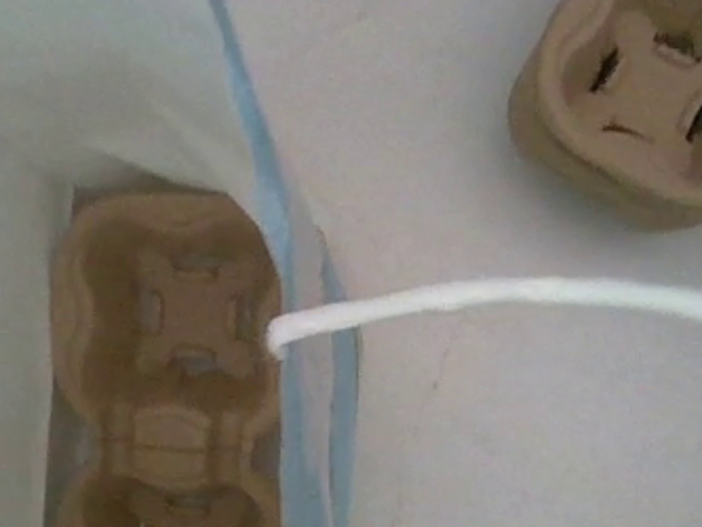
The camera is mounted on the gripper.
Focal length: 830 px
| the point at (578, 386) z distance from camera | 40 cm |
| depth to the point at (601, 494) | 39 cm |
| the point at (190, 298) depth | 38 cm |
